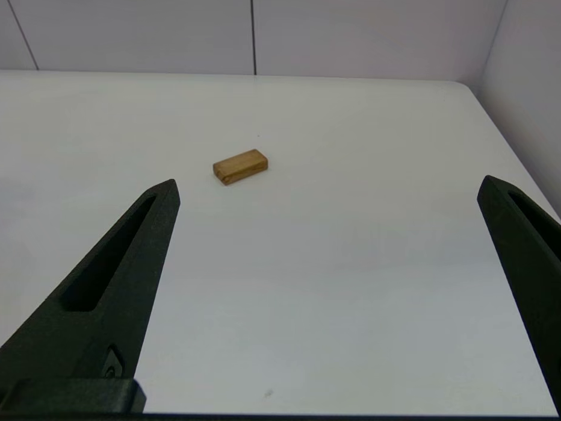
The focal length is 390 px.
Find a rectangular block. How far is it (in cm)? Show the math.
Pixel: (241, 166)
Opposite edges: (215, 176), (266, 157)
Apparent size = sqrt((266 - 215)^2 + (176 - 157)^2) = 54 px
Real size: about 7.0 cm
Depth = focal length * real size / apparent size = 390 * 7.0 / 54 = 50.6 cm
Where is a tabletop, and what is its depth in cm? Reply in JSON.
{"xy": [326, 300], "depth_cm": 37.1}
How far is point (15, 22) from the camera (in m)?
0.65
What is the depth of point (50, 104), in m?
0.63
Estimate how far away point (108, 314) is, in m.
0.08
